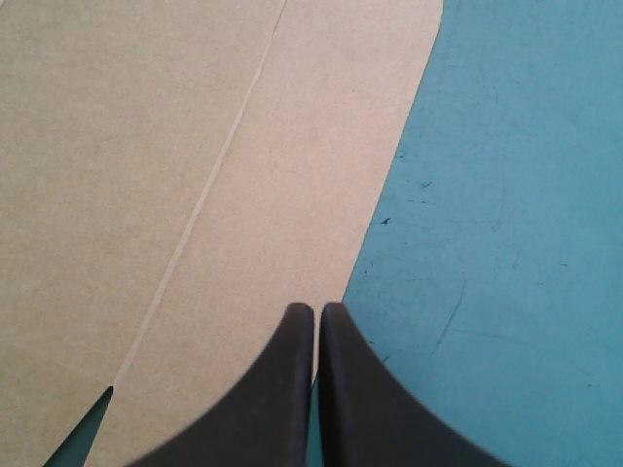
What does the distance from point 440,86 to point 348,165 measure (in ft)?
0.27

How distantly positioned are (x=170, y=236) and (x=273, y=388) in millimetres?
212

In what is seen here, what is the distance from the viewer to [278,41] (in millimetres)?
311

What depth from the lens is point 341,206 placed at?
28.6 centimetres

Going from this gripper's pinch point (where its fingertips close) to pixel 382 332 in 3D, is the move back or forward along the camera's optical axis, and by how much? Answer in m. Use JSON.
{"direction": "forward", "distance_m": 0.152}

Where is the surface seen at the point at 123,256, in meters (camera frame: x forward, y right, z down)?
(0.274, -0.106, 0.026)

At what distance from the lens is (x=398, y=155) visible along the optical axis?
30.1 centimetres

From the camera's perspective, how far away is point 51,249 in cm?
27.5

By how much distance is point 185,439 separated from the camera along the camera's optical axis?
2.55 inches

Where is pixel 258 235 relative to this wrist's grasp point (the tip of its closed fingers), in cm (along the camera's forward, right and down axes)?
(15.7, -3.1, -1.8)

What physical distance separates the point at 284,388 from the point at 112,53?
0.29 m

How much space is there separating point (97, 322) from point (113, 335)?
1.1cm

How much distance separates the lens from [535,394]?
0.866 ft

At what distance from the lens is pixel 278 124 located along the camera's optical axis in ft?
0.97

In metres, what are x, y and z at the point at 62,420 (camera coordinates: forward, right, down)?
(0.250, -0.128, 0.108)

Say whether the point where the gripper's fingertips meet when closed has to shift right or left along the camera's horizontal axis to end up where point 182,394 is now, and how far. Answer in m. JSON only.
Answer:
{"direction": "left", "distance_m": 0.068}

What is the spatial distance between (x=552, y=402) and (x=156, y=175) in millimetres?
256

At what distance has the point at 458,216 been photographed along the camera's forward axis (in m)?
0.29

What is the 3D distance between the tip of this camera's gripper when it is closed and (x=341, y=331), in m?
0.02

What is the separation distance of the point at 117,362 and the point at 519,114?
27.8 centimetres

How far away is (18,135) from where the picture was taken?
29.3 cm

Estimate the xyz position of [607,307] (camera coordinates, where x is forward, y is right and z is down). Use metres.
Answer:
(0.274, 0.168, 0.055)
